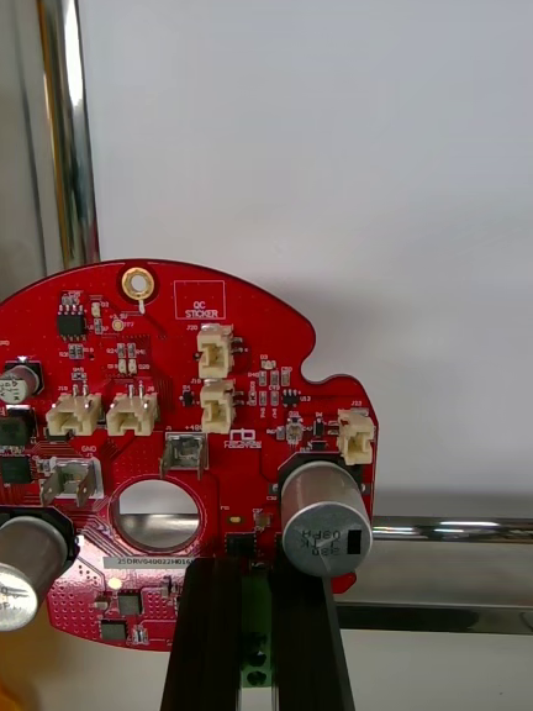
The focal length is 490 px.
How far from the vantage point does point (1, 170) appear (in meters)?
0.130

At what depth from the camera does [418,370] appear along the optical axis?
15.7 centimetres

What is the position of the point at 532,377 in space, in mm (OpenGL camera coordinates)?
(86, -7, -158)

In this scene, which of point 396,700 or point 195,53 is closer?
point 195,53

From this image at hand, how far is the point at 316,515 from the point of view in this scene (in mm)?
87

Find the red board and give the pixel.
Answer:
(162, 391)

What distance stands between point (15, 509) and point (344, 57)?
0.453 ft

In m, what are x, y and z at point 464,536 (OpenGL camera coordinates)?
(0.069, -0.063, -0.170)

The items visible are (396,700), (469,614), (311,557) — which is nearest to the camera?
(311,557)

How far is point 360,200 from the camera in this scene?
5.52 inches

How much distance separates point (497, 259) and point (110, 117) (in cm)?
12.0

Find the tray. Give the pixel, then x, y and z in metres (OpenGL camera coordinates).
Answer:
(61, 146), at (-0.057, 0.058, -0.131)

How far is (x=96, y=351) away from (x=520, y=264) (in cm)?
12.4

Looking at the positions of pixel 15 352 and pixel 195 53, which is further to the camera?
pixel 195 53

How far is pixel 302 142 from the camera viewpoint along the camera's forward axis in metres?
0.135

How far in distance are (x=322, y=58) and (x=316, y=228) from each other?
0.045 meters

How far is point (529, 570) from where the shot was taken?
0.164 meters

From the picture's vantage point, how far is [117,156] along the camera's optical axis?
13.6 centimetres

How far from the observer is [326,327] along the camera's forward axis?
153mm
